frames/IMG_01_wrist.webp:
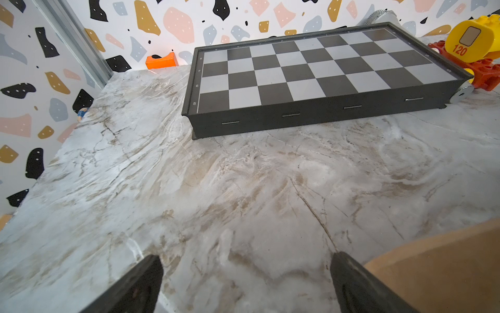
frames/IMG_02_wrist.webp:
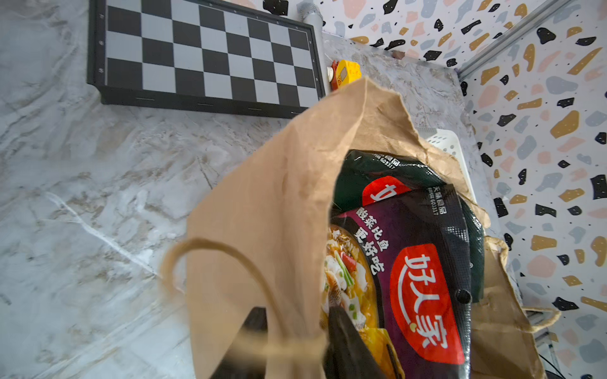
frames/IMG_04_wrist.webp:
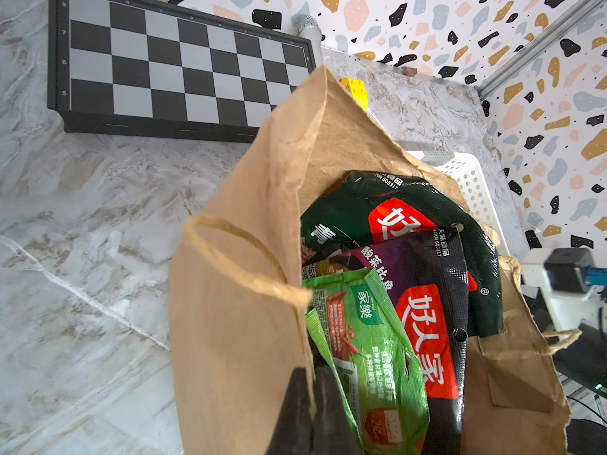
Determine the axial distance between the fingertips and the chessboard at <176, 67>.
34.0 cm.
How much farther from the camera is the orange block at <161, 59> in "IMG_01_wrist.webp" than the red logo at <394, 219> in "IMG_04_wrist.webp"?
15.2 cm.
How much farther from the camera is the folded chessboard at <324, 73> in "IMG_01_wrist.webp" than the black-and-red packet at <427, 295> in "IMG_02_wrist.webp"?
7.2 cm.
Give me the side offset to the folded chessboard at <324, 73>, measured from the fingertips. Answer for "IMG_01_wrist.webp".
10.6 cm right.
